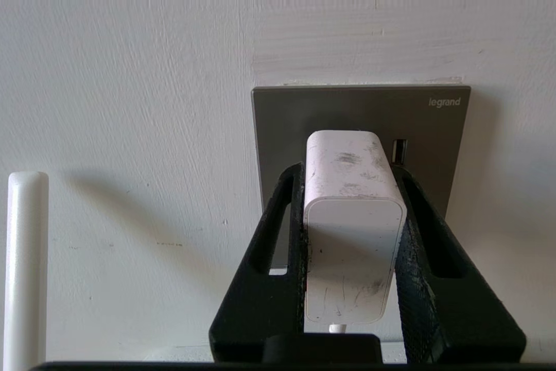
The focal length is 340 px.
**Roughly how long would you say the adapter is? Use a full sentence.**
The length of the adapter is about 2.8 inches.

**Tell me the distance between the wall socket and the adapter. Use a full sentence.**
Going straight from the wall socket to the adapter covers 2.5 inches.

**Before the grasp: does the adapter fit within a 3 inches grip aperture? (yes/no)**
Yes

